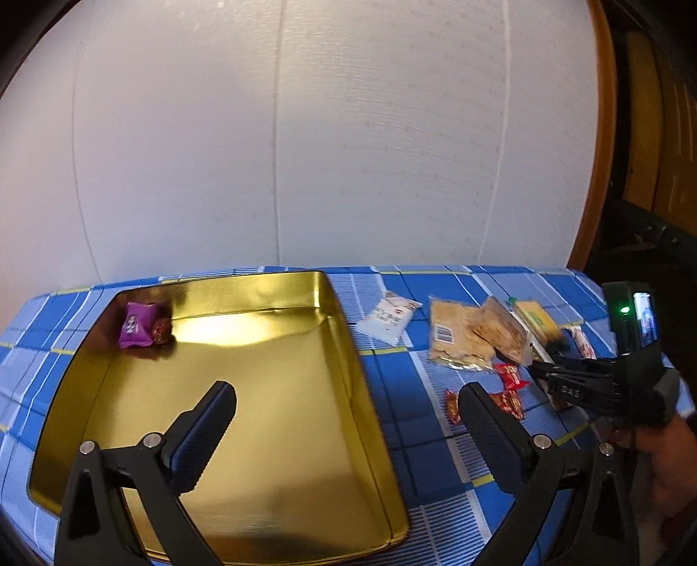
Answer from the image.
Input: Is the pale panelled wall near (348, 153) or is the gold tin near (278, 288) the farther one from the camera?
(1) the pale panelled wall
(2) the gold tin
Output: (1)
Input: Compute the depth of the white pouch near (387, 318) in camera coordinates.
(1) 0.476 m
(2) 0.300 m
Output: (2)
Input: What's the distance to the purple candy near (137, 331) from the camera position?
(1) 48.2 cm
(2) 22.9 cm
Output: (2)
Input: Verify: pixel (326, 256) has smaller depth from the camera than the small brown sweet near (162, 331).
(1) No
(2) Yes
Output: (1)
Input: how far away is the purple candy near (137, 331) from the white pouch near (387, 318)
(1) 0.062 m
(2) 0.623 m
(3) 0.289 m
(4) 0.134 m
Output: (3)
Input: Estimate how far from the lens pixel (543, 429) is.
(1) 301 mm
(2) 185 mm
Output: (2)
